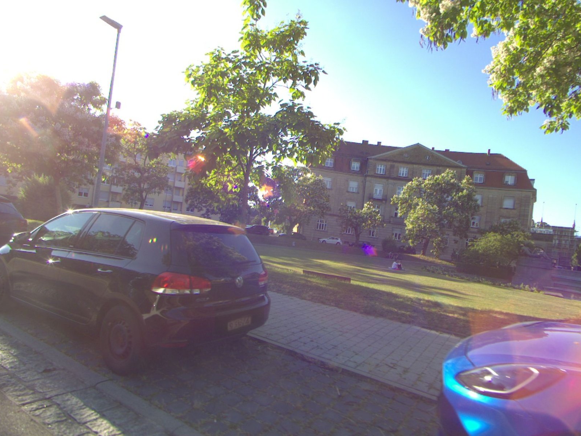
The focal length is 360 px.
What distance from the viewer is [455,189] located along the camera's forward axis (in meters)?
51.7

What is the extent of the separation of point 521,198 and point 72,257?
74.9 meters

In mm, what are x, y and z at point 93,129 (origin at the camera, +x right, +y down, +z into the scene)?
(-7509, -3239, 13973)

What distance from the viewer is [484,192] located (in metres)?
66.5

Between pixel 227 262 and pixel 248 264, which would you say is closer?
pixel 227 262

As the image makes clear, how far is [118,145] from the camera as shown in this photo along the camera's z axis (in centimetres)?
1598

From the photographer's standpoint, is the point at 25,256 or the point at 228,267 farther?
the point at 25,256

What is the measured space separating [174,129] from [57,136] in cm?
531

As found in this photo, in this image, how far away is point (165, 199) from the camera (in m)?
71.1

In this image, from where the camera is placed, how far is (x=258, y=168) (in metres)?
11.2

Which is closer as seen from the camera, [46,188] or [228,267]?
[228,267]

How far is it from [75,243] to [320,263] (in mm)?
25099

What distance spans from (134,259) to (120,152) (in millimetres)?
14116

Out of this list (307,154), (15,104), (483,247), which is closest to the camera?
(307,154)

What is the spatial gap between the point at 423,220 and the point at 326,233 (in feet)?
69.2

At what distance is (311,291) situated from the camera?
25.8 feet

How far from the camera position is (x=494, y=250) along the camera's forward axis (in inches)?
1501

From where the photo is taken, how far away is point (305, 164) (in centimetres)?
1105

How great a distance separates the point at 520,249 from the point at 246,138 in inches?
1645

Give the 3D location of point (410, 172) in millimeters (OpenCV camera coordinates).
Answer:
(23697, -8713, 70149)

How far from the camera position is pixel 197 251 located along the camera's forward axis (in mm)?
3428

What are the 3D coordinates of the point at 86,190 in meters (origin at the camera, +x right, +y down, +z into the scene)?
(-35.86, -4.59, 64.27)

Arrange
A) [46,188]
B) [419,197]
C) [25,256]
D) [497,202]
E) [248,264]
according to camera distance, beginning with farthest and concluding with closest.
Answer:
[497,202] → [419,197] → [46,188] → [25,256] → [248,264]
